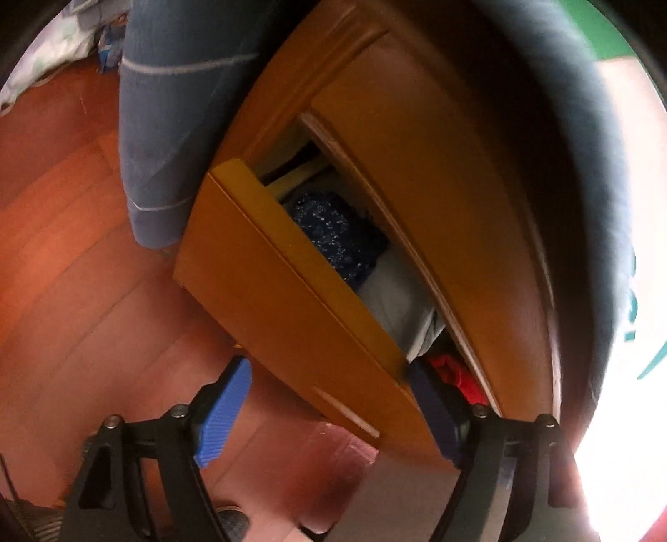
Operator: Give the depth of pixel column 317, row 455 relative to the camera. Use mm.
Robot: Maybe 497 mm.
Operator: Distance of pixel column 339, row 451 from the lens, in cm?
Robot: Depth: 53.5 cm.
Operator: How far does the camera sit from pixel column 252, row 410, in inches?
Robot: Somewhere near 17.4 in.
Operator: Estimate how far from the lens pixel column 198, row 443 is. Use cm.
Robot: About 6.1 cm from the camera.
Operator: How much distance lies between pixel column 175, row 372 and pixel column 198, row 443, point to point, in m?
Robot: They're about 0.402 m apart.
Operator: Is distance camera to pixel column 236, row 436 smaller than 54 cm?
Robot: yes
